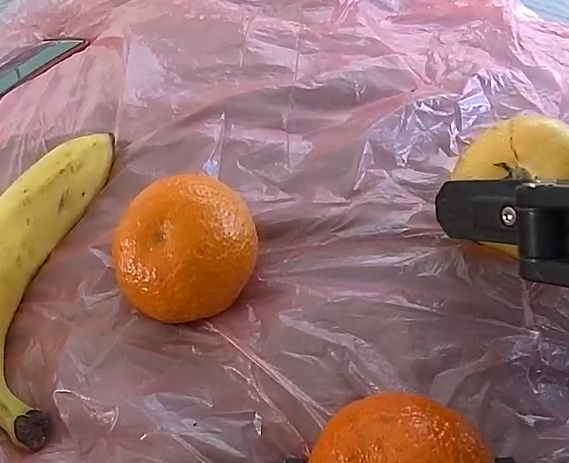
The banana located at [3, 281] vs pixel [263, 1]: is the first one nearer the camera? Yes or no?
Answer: yes
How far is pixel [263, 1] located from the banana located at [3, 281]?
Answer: 0.23 m
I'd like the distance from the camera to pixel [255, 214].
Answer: 0.17 m
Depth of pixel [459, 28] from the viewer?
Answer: 0.27 m
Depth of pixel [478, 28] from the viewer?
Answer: 0.26 m
